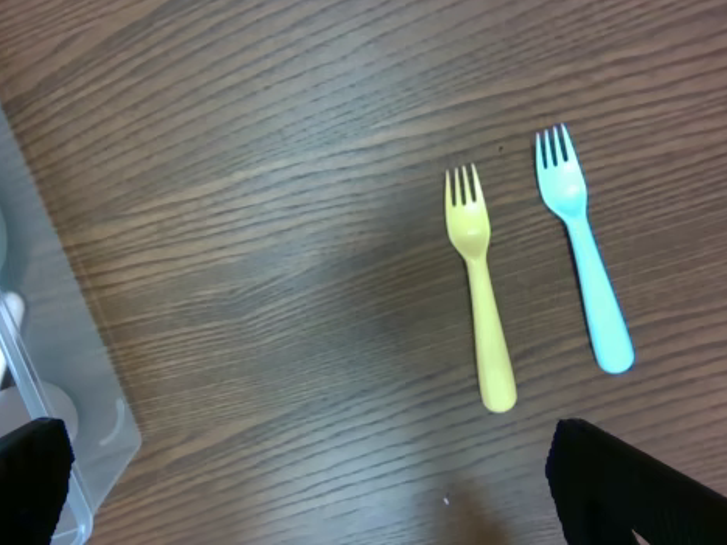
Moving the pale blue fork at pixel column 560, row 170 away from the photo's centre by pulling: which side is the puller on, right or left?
Right

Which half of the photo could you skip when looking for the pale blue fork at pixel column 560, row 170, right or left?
Left

